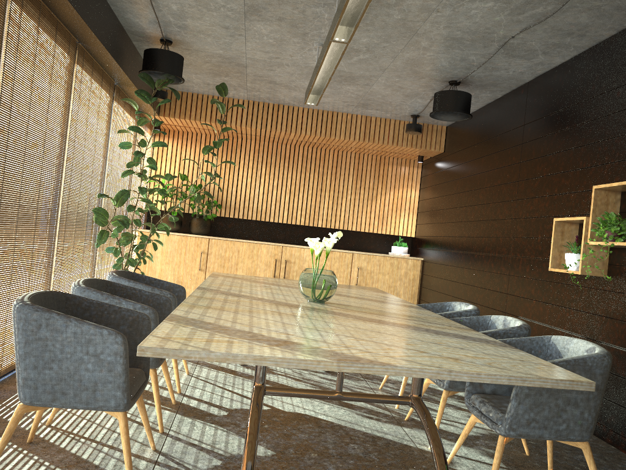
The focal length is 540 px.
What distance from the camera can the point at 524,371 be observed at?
227 centimetres

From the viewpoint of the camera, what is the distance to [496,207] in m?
6.85

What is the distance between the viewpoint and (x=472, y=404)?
343 cm

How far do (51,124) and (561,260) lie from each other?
501 centimetres

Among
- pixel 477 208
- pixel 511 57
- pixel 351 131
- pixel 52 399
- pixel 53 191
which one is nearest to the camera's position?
pixel 52 399

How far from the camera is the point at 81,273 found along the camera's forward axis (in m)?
6.18

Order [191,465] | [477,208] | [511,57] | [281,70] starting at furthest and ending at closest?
[477,208]
[281,70]
[511,57]
[191,465]

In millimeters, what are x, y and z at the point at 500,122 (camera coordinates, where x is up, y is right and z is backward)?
(1444, 2412, -6978)

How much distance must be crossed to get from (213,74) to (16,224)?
3.85 metres

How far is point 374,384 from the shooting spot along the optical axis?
18.0 ft

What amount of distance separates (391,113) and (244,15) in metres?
3.74

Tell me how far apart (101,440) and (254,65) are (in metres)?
4.87

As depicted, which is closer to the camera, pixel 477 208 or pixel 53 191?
pixel 53 191

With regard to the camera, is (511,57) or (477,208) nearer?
(511,57)

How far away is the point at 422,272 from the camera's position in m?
9.44

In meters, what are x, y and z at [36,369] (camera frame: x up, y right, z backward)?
(-0.67, -1.37, -2.69)

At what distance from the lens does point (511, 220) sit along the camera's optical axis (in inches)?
252

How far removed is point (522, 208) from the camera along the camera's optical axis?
6170 mm

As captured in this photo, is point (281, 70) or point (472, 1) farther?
point (281, 70)

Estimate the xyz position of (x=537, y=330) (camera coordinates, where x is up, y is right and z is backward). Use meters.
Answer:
(-0.98, 2.31, -5.60)

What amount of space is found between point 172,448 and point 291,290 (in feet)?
5.57

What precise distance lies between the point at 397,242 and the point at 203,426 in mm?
6592

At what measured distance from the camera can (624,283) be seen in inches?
172
